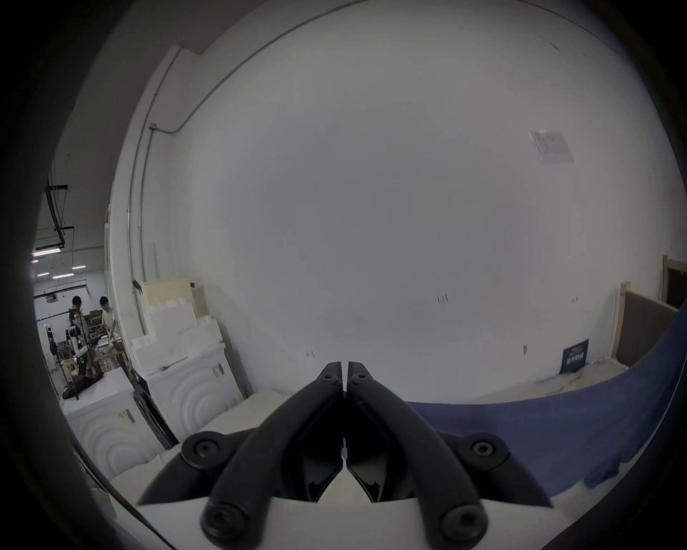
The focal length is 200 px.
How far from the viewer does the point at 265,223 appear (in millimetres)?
968

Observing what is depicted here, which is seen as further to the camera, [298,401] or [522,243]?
[522,243]

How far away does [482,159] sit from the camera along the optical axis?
0.55m

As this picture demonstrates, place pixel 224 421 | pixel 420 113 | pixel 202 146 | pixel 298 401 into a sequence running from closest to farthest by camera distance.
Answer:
pixel 298 401, pixel 420 113, pixel 224 421, pixel 202 146

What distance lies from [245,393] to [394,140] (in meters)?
1.77

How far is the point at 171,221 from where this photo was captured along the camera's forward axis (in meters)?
1.48

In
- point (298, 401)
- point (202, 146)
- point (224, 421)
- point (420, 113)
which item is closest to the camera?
point (298, 401)

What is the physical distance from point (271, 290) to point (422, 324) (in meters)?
0.74

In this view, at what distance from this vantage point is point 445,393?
713 millimetres

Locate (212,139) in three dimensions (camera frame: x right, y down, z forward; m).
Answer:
(-1.026, -1.065, 1.120)

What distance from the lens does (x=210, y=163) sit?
1.14 meters

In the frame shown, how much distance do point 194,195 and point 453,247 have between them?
1.79m

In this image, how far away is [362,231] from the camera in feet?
2.56

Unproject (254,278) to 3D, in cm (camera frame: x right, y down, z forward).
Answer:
(-49.1, 1.4, 104.8)

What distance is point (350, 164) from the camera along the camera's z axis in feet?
2.48

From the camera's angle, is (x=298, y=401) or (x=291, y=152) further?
(x=291, y=152)

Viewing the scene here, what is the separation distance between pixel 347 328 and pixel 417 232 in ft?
1.59

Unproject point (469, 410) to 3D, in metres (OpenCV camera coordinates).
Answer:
(0.512, 0.548, 0.601)

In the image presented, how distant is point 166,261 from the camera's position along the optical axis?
145.8 cm

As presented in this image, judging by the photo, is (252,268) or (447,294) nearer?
(447,294)

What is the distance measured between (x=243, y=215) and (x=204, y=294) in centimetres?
75.7

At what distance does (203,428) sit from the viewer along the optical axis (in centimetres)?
66.2

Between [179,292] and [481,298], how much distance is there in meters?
1.64
